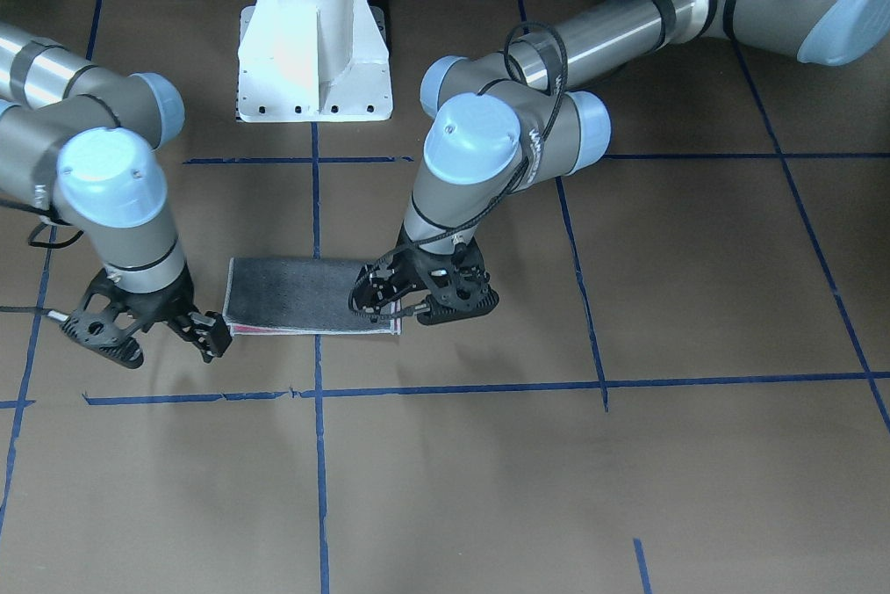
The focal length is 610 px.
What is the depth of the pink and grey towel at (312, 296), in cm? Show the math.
Edge pixels: (312, 258), (312, 334)
Actual span ≈ 11.4 cm
Apparent span = 334 − 258 = 76 px
Depth = focal length × actual span / apparent span = 610 × 11.4 / 76 = 91.5 cm
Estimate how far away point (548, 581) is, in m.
0.750
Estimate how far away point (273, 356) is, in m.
0.852
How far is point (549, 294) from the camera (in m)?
0.913
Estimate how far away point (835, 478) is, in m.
0.814
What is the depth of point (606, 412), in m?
0.841
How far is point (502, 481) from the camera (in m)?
0.794
